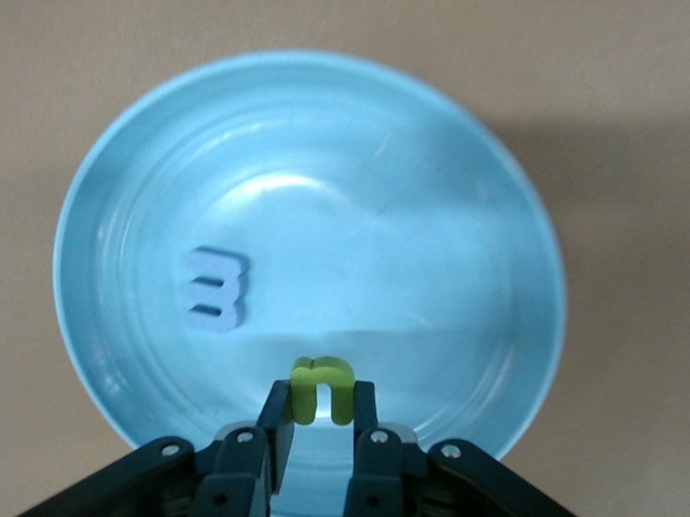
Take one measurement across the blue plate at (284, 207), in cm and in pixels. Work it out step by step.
True span ≈ 18.6 cm
Edges: (56, 244), (559, 258)
Span in the image = √((559 − 56)² + (258 − 244)²) = 503 px
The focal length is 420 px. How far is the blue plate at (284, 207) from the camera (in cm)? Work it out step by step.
Depth = focal length × true span / span in the image = 420 × 18.6 / 503 = 15.5 cm
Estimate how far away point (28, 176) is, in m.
0.182
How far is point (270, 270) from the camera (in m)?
0.180
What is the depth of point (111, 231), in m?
0.171
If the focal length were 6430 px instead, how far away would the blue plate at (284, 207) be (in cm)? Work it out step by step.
Depth = focal length × true span / span in the image = 6430 × 18.6 / 503 = 237.8 cm
